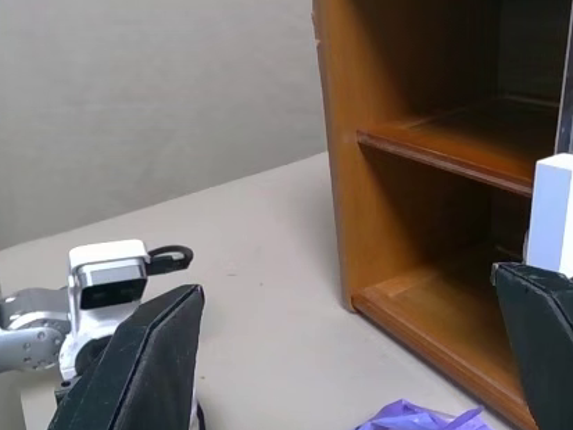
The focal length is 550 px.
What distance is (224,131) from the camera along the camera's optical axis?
90.7 cm

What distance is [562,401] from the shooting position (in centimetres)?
7.9

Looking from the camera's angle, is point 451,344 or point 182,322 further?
point 451,344

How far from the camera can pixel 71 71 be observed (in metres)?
0.79

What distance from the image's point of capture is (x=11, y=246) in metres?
0.82

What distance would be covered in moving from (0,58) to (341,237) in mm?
559

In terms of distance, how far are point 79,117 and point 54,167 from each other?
0.273 ft

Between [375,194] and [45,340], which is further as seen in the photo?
[375,194]

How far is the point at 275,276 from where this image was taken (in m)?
0.59

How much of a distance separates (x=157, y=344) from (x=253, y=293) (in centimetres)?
47.6

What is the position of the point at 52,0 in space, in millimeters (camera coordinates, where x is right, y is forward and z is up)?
(-318, 757, 291)

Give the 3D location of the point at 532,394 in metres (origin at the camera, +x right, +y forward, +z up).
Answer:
(0.042, 0.091, -0.031)

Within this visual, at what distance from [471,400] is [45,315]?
0.32 meters

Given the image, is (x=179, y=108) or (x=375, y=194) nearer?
(x=375, y=194)

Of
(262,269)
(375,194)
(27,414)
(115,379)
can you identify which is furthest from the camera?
(262,269)

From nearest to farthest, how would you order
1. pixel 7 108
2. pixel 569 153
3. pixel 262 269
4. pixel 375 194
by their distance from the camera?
1. pixel 569 153
2. pixel 375 194
3. pixel 262 269
4. pixel 7 108

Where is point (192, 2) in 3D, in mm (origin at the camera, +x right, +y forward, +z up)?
(-139, 833, 316)

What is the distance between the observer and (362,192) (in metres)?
0.48

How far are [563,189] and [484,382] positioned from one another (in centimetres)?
16.6

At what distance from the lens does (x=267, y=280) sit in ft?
1.91

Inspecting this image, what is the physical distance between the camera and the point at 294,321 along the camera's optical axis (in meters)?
0.50

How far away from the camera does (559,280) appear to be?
92 millimetres

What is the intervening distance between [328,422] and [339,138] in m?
0.22
